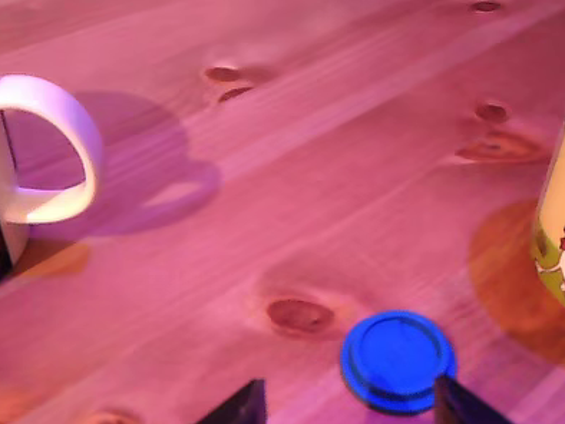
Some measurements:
<question>Camera-to-flat blue disc near (397, 361) range? Report lengths in centimeters. Answer in a sentence.</question>
<answer>It's roughly 19.6 cm from the lens.</answer>
<question>what is distance of pixel (5, 302) to the camera
Report lengths in centimeters. Tell me briefly.</question>
<answer>Looks like 21.6 cm.</answer>
<question>Please report the distance between the lens and pixel (319, 212). Report lengths in centimeters. Tell me briefly.</question>
<answer>Close to 25.1 cm.</answer>
<question>What distance separates pixel (188, 278) from the camera? Report lengths in centimeters. Tell me briefly.</question>
<answer>Roughly 22.6 cm.</answer>
<question>Distance from camera to pixel (439, 287): does it exceed 50 cm?</question>
<answer>No</answer>
